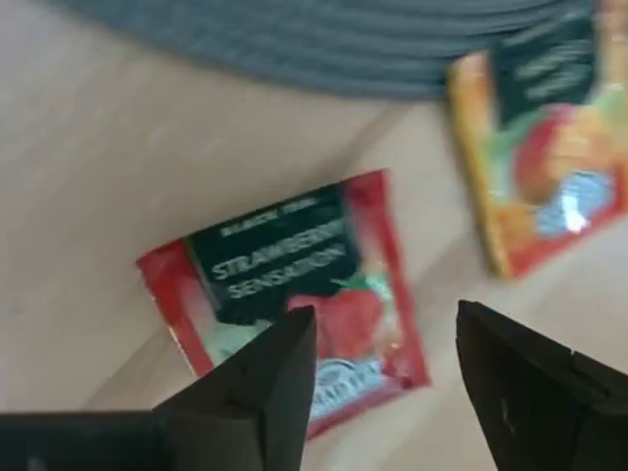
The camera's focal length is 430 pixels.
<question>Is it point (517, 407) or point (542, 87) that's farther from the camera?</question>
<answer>Point (542, 87).</answer>
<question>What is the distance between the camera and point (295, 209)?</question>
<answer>11.7 centimeters.</answer>
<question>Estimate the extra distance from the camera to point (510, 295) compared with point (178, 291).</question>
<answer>4.0 centimeters.</answer>
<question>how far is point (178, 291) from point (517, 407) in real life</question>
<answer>8.4 centimeters.</answer>
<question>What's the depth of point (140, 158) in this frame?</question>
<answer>10.1 centimeters.</answer>
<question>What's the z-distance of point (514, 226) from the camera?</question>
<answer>14.2 centimeters.</answer>
